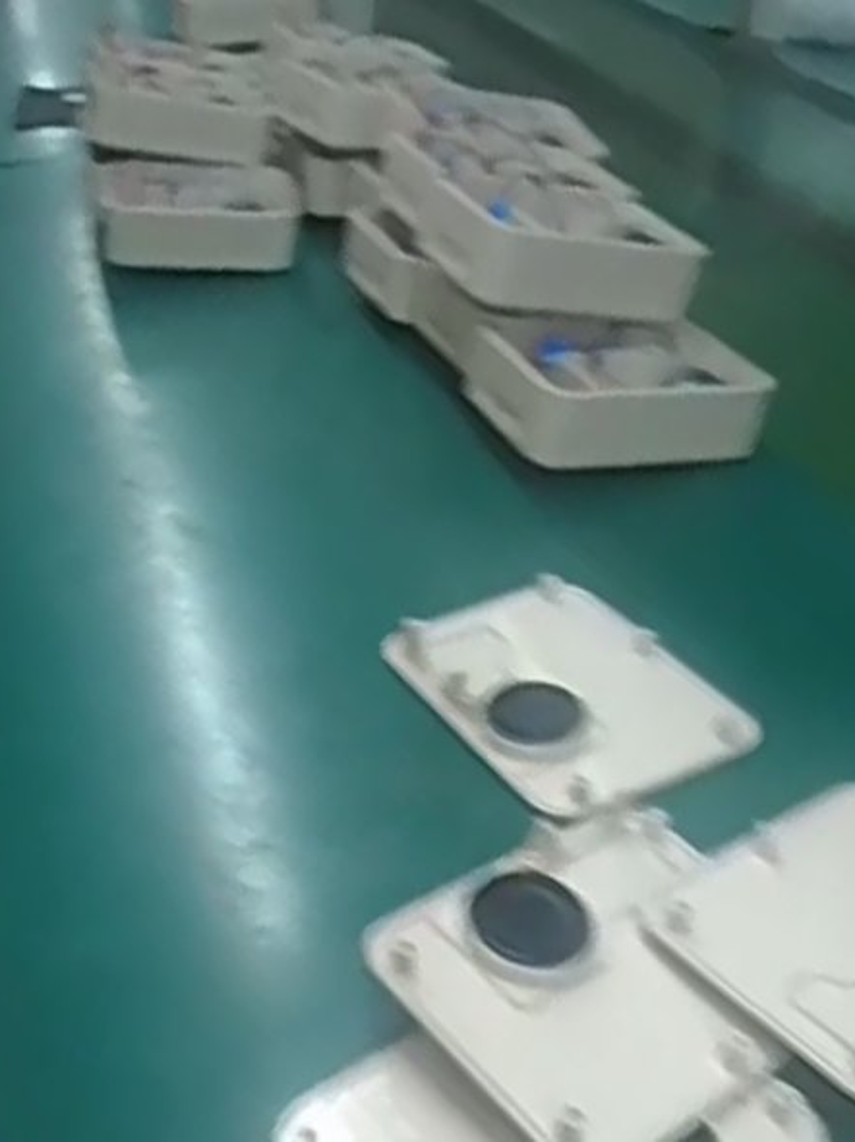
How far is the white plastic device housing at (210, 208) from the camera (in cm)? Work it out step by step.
Endpoints: (96, 212), (300, 222)
Real size ≈ 14.0 cm
Size in the image = √((300 − 96)² + (222 − 212)²) = 204 px
Focal length ≈ 1430 px
Depth = focal length × real size ÷ size in the image = 1430 × 14.0 ÷ 204 = 98.1 cm
